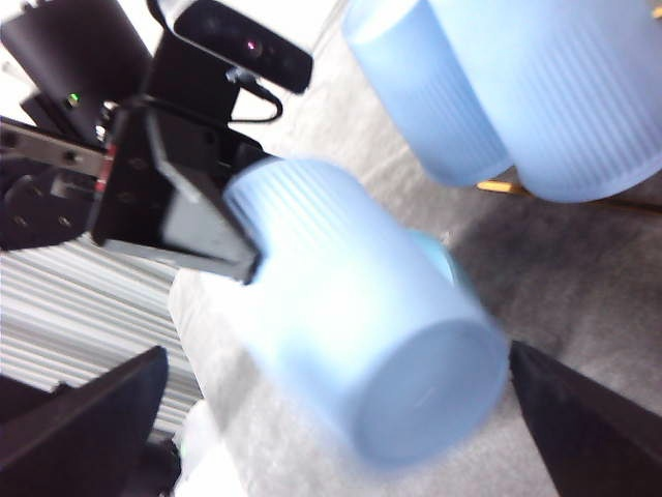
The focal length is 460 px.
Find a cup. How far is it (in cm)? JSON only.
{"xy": [352, 331], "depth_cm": 14.6}
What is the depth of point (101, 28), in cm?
21.2
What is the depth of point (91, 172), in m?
0.204
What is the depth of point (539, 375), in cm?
10.5
